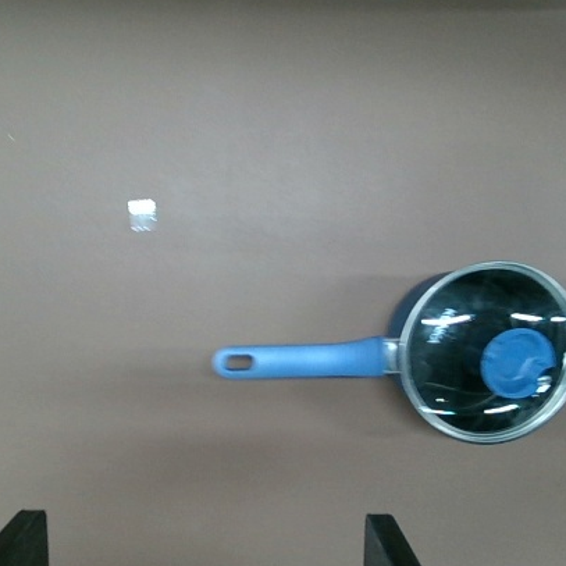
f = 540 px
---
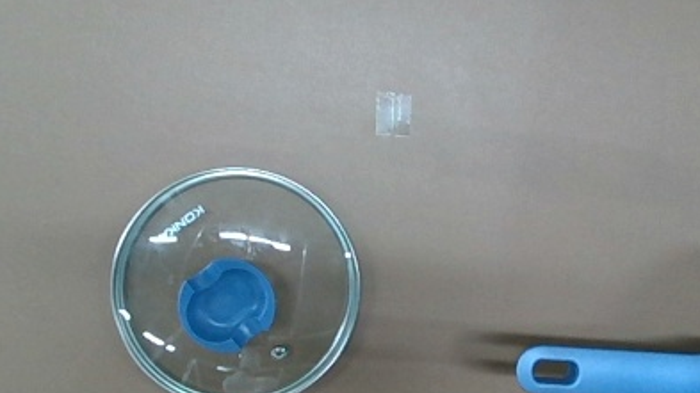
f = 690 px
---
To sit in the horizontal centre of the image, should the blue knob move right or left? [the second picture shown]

Right.

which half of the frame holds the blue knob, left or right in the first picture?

Right.

